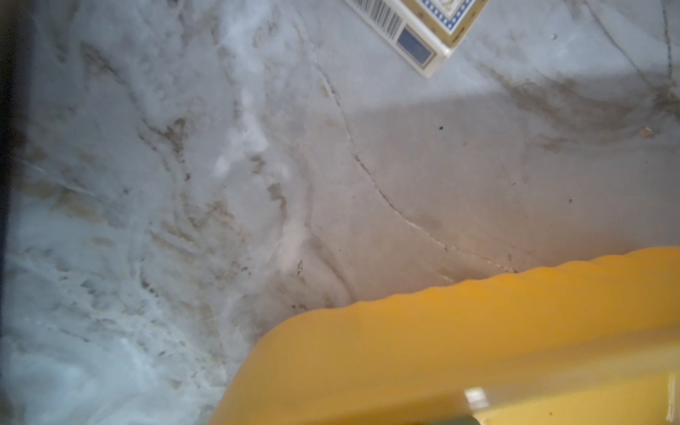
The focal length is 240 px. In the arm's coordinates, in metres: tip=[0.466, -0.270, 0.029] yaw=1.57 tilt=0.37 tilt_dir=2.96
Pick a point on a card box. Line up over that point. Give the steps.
Card box: pixel (415, 29)
Going straight down, the gripper lands at: (334, 337)
Offset right in the picture ≈ 0.025 m
Offset up in the picture ≈ 0.108 m
Picture right, in the arm's axes = (cos(yaw), sin(yaw)) = (cos(1.57), sin(1.57)) = (0.001, 1.000)
Picture up, in the arm's axes = (-sin(yaw), cos(yaw)) = (-1.000, 0.001)
Move = offset right × picture right + offset up × picture up = 0.025 × (0.001, 1.000) + 0.108 × (-1.000, 0.001) = (-0.108, 0.025) m
Goal = tip + move = (0.466, -0.270) + (-0.108, 0.025) = (0.358, -0.245) m
Distance to move = √((-0.108)² + 0.025²) = 0.111 m
Lined up before moving (within 0.02 m)? 0.111 ≥ 0.02, so no
